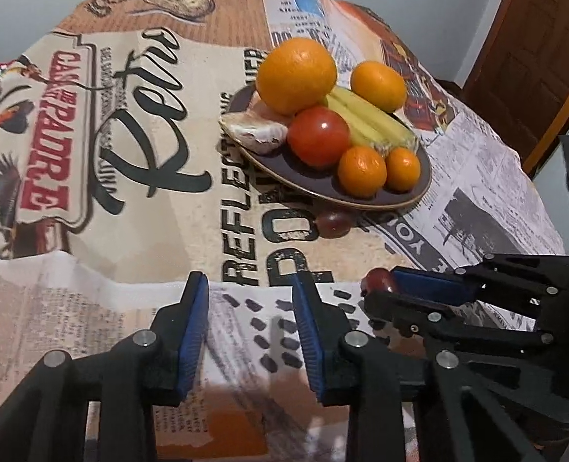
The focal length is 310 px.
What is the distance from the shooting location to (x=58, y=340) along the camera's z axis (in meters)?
0.112

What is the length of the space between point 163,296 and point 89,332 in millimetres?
48

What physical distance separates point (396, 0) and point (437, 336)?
5.714ft

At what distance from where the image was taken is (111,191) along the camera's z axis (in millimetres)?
189

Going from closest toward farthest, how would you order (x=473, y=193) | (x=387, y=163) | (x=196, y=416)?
(x=196, y=416) < (x=387, y=163) < (x=473, y=193)

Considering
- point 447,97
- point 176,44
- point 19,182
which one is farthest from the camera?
point 447,97

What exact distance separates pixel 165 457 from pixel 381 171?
217mm

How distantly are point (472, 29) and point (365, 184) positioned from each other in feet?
7.363

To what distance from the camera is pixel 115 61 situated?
274mm

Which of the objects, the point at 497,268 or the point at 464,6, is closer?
the point at 497,268

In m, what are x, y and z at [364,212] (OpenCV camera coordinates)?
(0.063, -0.014, 0.233)

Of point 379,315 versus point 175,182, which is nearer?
point 379,315

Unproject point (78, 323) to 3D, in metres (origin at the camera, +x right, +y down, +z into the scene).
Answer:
(-0.099, 0.048, 0.121)

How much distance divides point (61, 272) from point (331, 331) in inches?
5.51

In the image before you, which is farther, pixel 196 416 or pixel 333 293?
pixel 333 293

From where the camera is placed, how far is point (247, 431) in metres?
0.122

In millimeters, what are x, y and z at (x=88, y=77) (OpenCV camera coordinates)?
(-212, -165, 255)

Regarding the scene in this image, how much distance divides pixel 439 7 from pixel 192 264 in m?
2.004

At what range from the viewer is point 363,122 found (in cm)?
24.6

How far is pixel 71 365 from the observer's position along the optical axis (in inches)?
2.45

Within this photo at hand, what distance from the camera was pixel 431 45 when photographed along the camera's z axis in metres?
1.544

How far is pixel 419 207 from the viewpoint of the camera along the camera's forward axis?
0.249m

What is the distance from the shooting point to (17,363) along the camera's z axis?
10.5 centimetres
